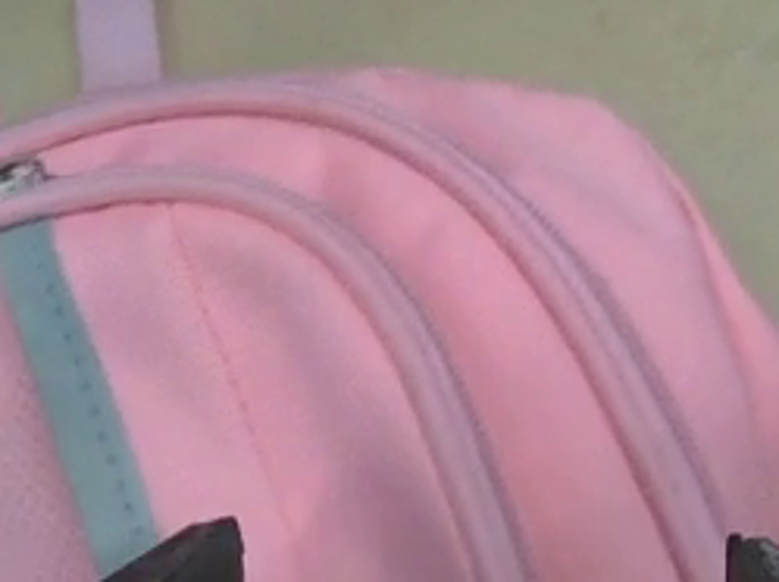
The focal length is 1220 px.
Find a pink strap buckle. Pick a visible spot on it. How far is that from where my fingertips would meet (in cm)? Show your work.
Where the fingertips would meet: at (478, 562), depth ≈ 14.8 cm
Pink strap buckle: at (120, 39), depth ≈ 41.0 cm
Ahead = object depth - fingertip depth = 41.0 - 14.8 = 26.2 cm
Right of the fingertips ≈ -13.6 cm
Down from the fingertips ≈ -13.3 cm
Distance = sqrt(ahead^2 + right^2 + down^2) = sqrt(26.2^2 + (-13.6)^2 + (-13.3)^2) = 32.4 cm
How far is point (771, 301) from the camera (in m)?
0.41
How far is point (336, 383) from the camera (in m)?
0.18
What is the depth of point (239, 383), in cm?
18.2
